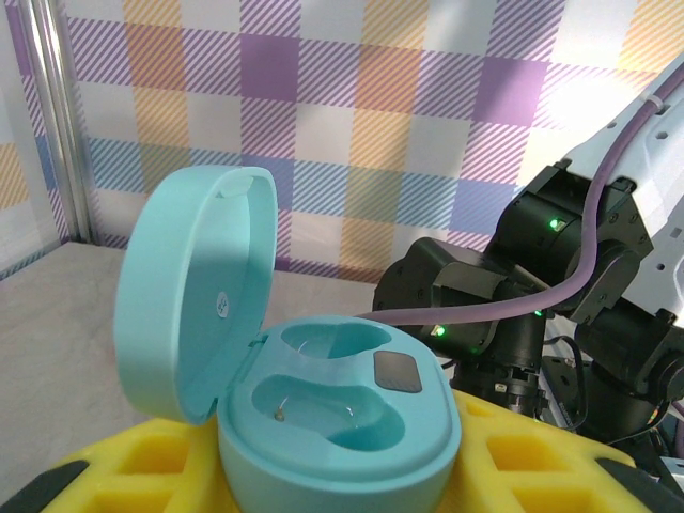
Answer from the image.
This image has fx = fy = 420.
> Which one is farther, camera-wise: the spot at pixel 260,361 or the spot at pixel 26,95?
the spot at pixel 26,95
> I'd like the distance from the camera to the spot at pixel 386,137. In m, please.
0.647 metres
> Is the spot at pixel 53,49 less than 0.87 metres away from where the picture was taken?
yes
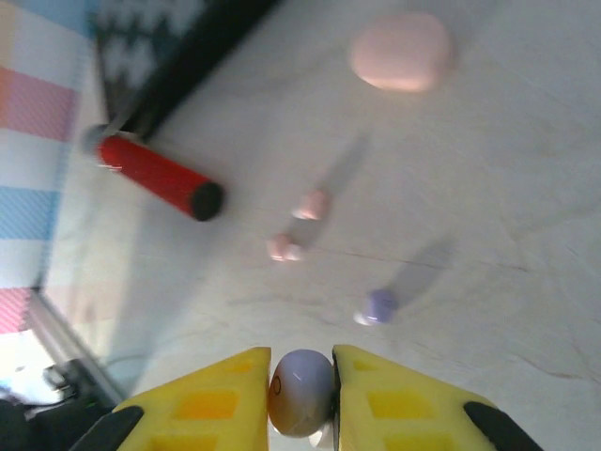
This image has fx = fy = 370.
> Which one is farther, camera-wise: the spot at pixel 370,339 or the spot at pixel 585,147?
the spot at pixel 370,339
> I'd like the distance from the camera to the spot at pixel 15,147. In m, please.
0.571 metres
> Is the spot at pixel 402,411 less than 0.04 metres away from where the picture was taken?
no
